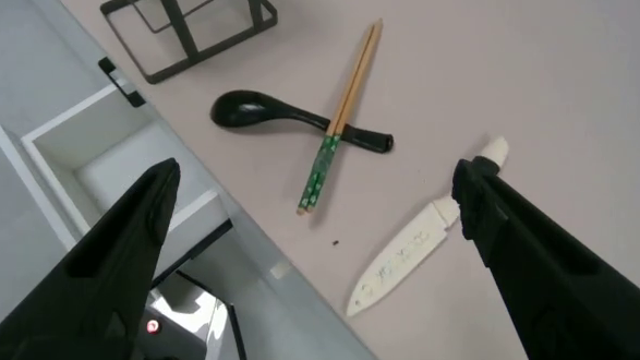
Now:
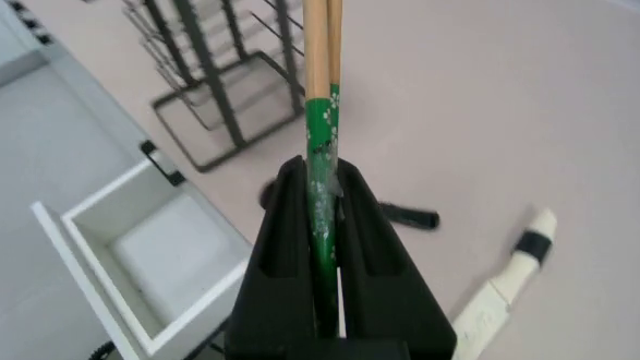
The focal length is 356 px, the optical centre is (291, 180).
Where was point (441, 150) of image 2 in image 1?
[404, 74]
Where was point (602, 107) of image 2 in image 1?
[577, 42]
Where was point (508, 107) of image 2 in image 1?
[481, 35]
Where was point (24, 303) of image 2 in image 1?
out of view
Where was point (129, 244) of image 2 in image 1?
[97, 171]
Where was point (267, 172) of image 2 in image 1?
[223, 87]
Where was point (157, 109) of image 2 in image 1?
[107, 15]
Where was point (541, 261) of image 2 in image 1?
hidden
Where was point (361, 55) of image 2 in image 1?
out of view
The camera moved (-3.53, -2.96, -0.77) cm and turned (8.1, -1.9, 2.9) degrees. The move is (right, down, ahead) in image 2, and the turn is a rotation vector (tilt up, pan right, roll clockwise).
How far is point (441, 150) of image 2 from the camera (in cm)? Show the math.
In image 1: (404, 74)
Lens distortion: small
With the camera's turn undone = (404, 74) rotated by (-8.1, 1.9, -2.9) degrees = (409, 120)
Disparity in x = 409 - 441 = -32 px
Pixels from centre = 409 - 291 = 118 px
Depth = (focal length × move right - pixels from centre × move ahead) / disparity = (356 × (-3.53) - 118 × (-0.77)) / (-32) = (-1256.68 - (-90.86)) / (-32) = -1165.82 / (-32) = 36.4 cm
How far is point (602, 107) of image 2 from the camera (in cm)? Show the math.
In image 1: (577, 42)
Lens distortion: too large to triangulate
Depth ≈ 40.0 cm
